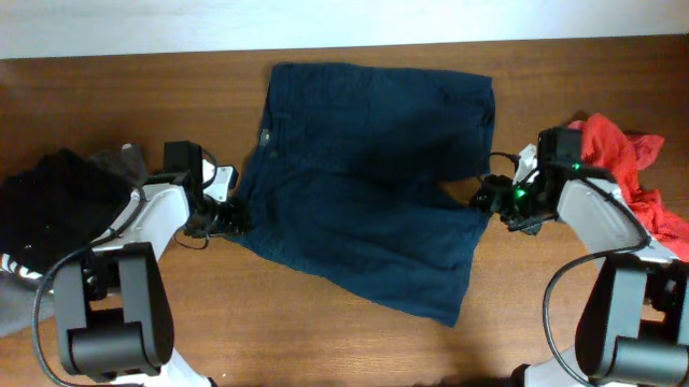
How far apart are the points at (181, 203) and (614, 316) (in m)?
0.514
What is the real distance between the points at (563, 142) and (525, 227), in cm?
16.9
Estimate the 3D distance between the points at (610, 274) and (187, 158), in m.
0.587
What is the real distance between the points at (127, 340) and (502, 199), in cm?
59.3
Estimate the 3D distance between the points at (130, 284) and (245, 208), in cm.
40.0
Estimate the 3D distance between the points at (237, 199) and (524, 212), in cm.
47.5
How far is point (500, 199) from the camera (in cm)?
80.9
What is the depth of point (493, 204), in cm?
80.4
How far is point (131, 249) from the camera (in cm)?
48.3
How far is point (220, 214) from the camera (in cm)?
82.4
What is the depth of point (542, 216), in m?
0.770
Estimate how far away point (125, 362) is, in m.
0.476
